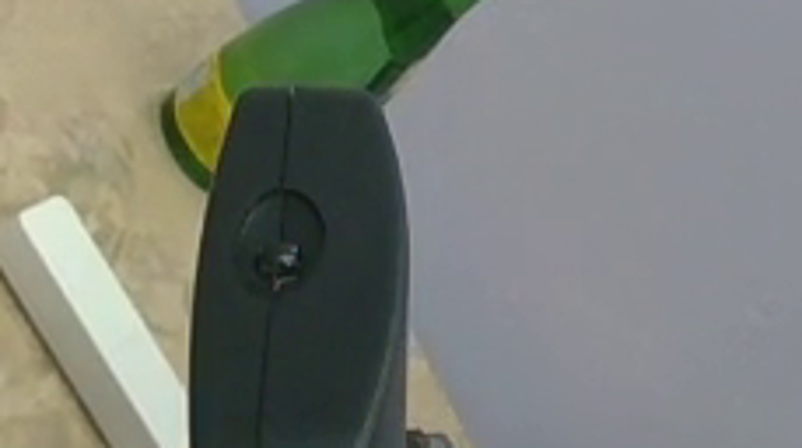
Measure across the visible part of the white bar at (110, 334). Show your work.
Physical size ≈ 3.7 cm
Endpoints: (59, 367), (143, 315)
Apparent size = √((143 − 59)² + (367 − 315)²) = 99 px
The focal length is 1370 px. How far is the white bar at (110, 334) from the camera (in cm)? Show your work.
Distance = focal length × physical size ÷ apparent size = 1370 × 3.7 ÷ 99 = 51.2 cm
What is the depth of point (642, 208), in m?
0.777
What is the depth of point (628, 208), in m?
0.779
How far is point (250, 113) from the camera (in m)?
0.095
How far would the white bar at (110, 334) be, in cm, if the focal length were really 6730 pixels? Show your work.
Distance = focal length × physical size ÷ apparent size = 6730 × 3.7 ÷ 99 = 251.5 cm
